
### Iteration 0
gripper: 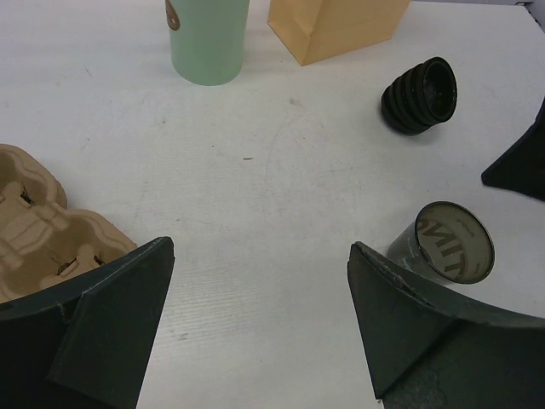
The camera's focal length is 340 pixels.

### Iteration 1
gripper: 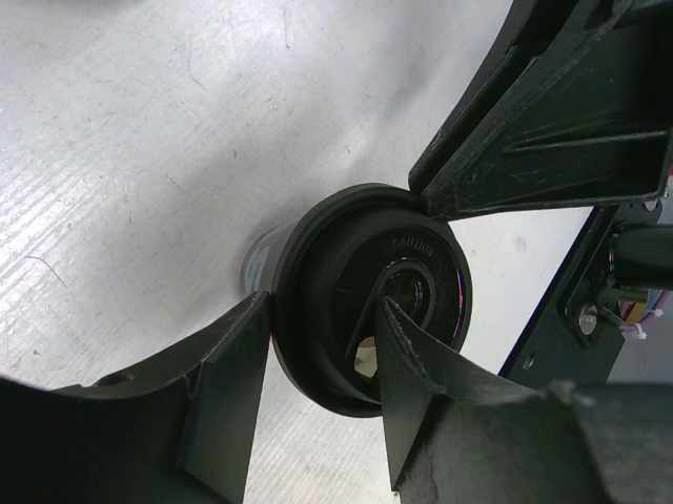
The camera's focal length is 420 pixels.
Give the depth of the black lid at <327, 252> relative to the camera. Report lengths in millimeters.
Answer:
138
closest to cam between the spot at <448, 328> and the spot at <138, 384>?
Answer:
spot at <138, 384>
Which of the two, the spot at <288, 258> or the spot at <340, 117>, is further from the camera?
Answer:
spot at <340, 117>
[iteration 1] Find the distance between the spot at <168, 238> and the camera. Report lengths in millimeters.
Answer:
209
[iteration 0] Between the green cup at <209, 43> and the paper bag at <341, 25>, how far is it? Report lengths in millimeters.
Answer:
215
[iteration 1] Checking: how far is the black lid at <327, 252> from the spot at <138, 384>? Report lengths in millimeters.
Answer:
78
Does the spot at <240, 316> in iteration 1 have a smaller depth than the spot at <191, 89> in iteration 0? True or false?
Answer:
True
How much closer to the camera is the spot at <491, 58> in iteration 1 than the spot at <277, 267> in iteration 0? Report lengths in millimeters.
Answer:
231
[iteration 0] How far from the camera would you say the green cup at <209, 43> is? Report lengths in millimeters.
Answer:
432
